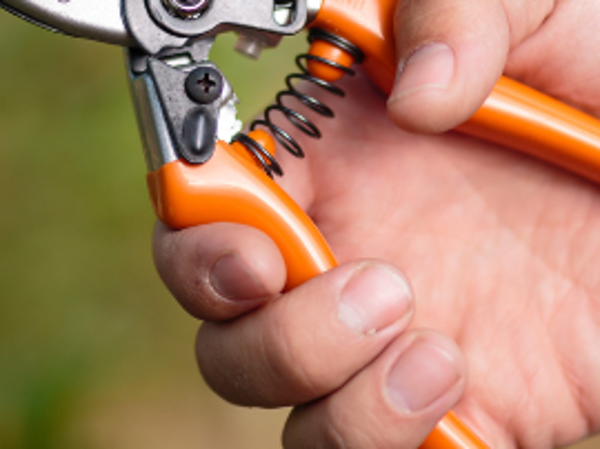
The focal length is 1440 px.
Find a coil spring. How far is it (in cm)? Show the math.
Pixel: (303, 101)
Opposite edges: (258, 163), (345, 38)
Apparent size = sqrt((345 - 258)^2 + (163 - 38)^2) = 152 px
Real size: about 3.3 cm
Depth = focal length * real size / apparent size = 1440 * 3.3 / 152 = 31.3 cm
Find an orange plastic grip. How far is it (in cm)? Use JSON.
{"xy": [303, 263], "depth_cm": 30.6}
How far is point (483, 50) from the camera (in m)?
0.297
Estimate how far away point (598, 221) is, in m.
0.380
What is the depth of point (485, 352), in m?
0.373
